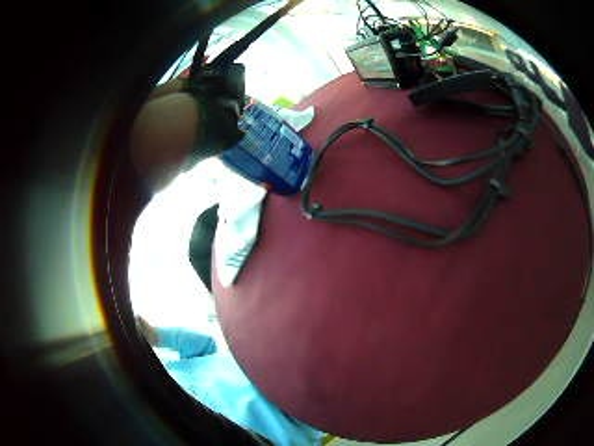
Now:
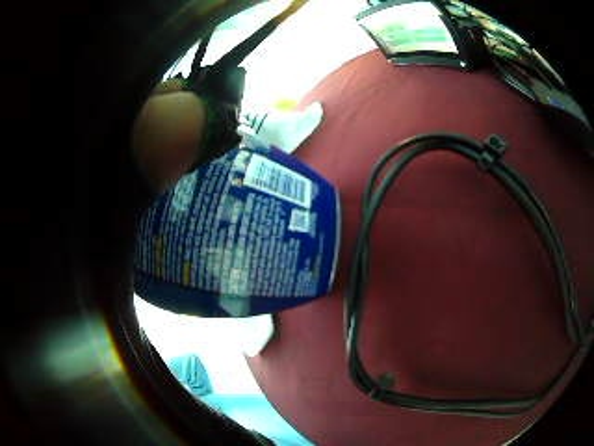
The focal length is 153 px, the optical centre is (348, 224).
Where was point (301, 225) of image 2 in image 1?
[295, 153]
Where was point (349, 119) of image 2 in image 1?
[329, 119]
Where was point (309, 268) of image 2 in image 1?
[294, 168]
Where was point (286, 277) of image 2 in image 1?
[284, 169]
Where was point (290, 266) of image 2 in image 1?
[287, 166]
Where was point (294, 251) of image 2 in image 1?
[290, 161]
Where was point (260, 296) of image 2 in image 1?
[273, 165]
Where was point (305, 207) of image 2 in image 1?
[298, 148]
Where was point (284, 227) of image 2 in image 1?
[290, 147]
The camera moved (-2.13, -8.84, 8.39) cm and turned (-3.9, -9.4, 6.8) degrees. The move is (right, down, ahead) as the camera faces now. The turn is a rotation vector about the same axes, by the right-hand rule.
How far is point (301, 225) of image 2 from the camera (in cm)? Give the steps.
In image 1: (295, 153)
Lens distortion: too large to triangulate
Depth by eye ≈ 7.1 cm
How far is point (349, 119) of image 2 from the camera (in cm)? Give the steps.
In image 1: (329, 119)
Lens distortion: too large to triangulate
Depth by eye ≈ 13.1 cm
